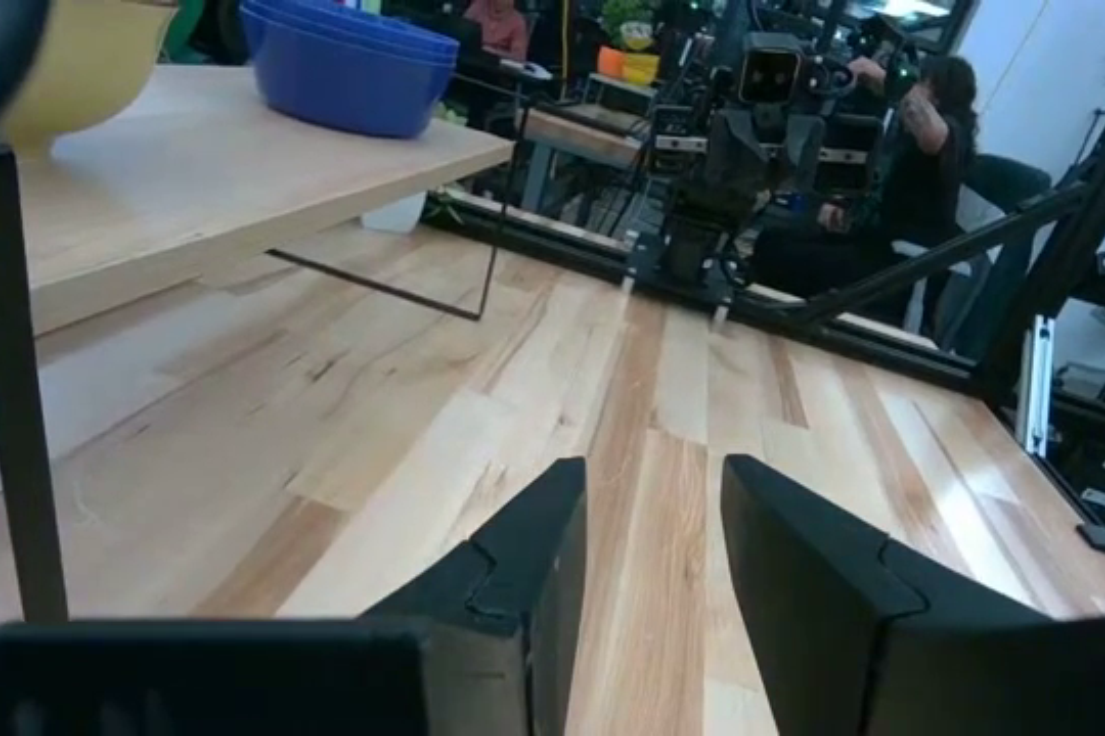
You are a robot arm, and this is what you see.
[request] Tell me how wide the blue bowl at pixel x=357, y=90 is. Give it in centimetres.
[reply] approximately 4.6cm
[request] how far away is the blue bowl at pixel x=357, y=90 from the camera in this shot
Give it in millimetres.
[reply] approximately 356mm
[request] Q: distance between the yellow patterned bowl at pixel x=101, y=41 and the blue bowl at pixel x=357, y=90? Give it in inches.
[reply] approximately 7.2in
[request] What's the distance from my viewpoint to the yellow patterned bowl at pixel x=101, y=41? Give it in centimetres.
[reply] approximately 18.4cm
